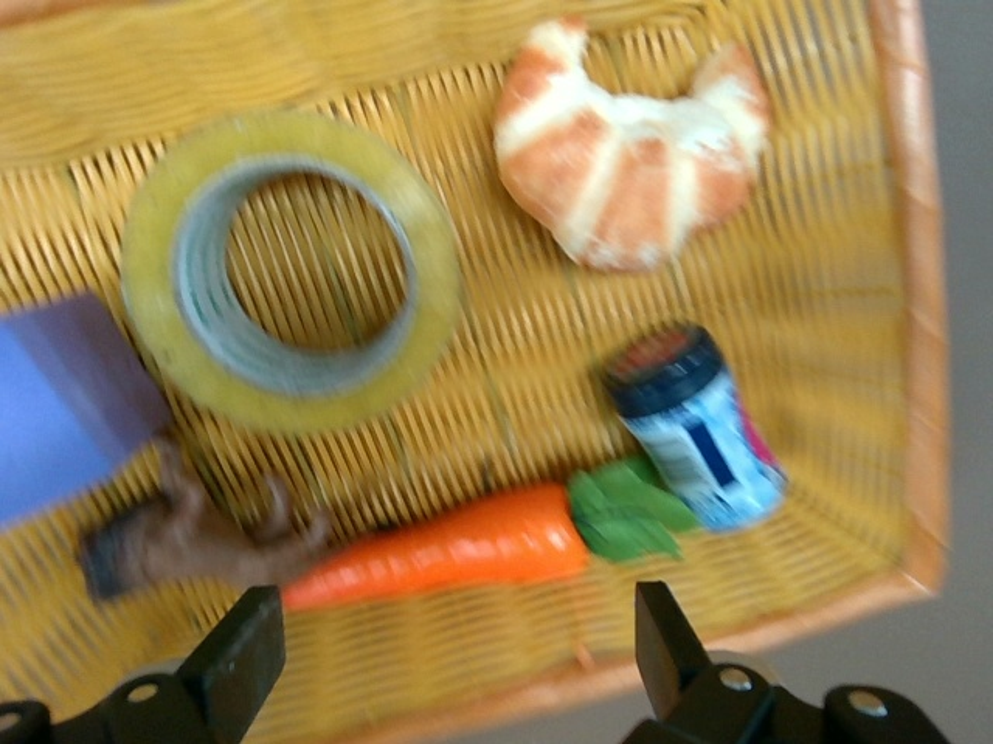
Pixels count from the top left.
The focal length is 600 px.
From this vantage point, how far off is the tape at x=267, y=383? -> The camera sees the tape at x=267, y=383 at a depth of 8.6in.
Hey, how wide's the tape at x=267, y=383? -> The breadth of the tape at x=267, y=383 is about 4.6in.
